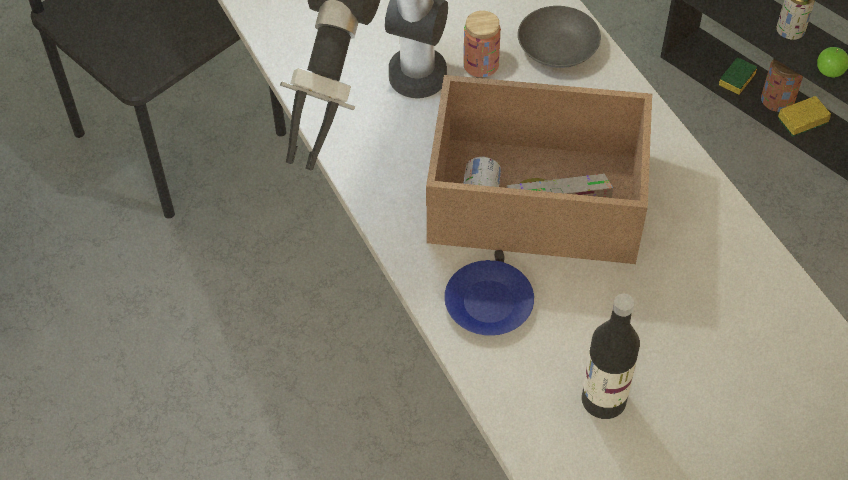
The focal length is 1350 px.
What distance separates the plate at pixel (x=489, y=297) from the camera? Give it in feet. Number only.
Answer:
7.9
Checking: how far is the bowl at pixel (x=559, y=36) from my camera right now? Give it in feet. Number only.
Answer:
9.1
Give the 3D distance separating the jar at pixel (x=481, y=43) and the plate at pixel (x=489, y=297). Give it in feet. Number only.
Answer:
1.7
How far is the spot at (x=635, y=263) from me, looking through this camera? Give it in feet. Number only.
Answer:
8.0
What's the z-distance of the bottle at pixel (x=611, y=362) from the camera? Give it in feet. Number only.
Answer:
6.9
In this picture, how far from the camera is the spot at (x=522, y=252)? Give it in feet. Number only.
Answer:
8.1
